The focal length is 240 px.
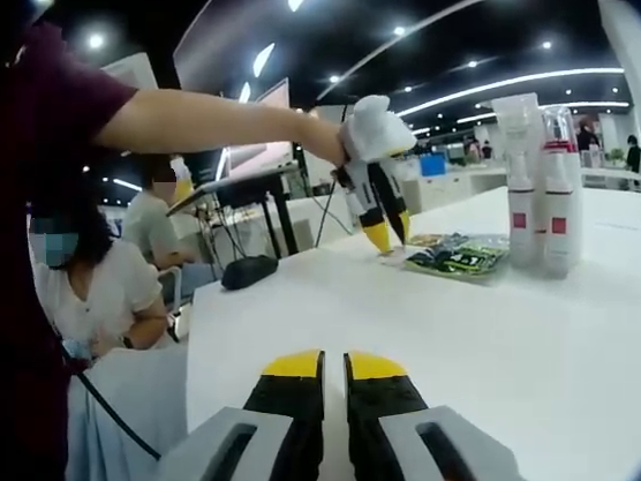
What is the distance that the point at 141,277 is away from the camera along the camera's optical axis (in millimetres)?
513

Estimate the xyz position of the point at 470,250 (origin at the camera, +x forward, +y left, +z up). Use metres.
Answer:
(0.265, -0.188, -0.012)

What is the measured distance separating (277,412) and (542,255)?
284 mm

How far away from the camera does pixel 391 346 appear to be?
15.4 cm

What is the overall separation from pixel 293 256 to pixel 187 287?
38.58 inches

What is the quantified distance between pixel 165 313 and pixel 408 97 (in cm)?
540.6

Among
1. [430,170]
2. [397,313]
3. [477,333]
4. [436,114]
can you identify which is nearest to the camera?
[477,333]

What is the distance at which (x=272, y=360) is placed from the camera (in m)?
0.167

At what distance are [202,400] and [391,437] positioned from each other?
14.1 centimetres

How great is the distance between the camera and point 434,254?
289 mm

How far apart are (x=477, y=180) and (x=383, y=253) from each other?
2541 mm

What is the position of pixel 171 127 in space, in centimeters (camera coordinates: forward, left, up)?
(23.5, 18.5, 13.8)

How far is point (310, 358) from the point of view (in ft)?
0.335

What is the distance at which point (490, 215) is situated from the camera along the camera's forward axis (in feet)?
1.417

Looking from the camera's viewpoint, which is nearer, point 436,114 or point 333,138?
point 333,138

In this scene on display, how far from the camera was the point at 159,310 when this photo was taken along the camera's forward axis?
568 mm

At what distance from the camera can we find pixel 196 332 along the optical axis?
0.228 meters

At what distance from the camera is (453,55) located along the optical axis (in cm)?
261.2

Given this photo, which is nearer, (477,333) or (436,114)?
(477,333)

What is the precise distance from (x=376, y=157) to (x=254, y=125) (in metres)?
0.157

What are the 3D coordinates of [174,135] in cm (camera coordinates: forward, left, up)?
(24.3, 18.2, 13.0)

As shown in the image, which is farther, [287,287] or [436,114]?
[436,114]

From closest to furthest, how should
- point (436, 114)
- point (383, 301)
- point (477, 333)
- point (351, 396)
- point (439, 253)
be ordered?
point (351, 396), point (477, 333), point (383, 301), point (439, 253), point (436, 114)
